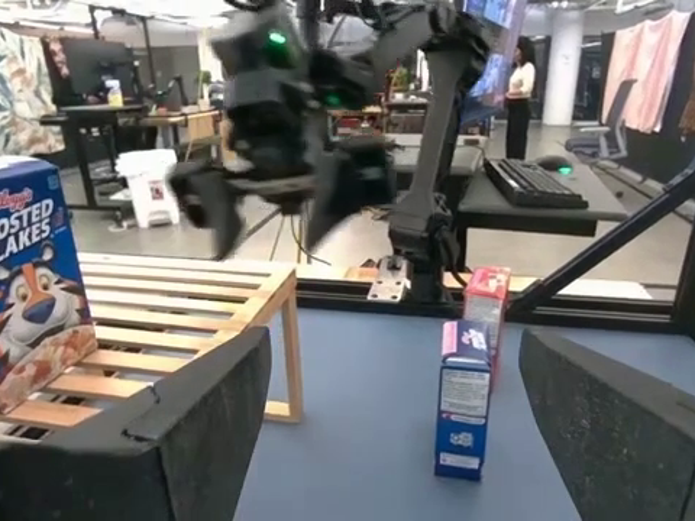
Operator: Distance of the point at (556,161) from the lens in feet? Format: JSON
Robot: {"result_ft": 4.5}
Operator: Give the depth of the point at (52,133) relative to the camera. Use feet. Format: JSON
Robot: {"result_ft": 17.6}
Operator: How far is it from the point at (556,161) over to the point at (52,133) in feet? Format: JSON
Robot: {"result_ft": 18.9}
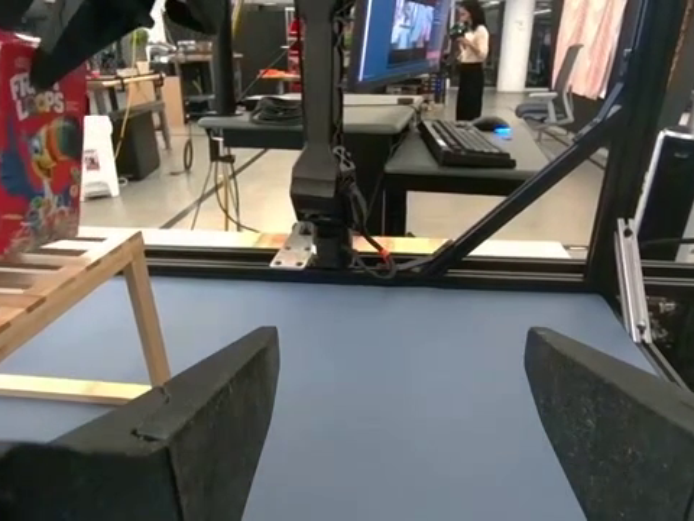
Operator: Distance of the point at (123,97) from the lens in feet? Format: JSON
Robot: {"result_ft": 15.0}
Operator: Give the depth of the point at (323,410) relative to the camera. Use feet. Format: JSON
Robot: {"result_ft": 1.4}
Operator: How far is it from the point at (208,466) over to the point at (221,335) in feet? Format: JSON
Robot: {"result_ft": 1.6}
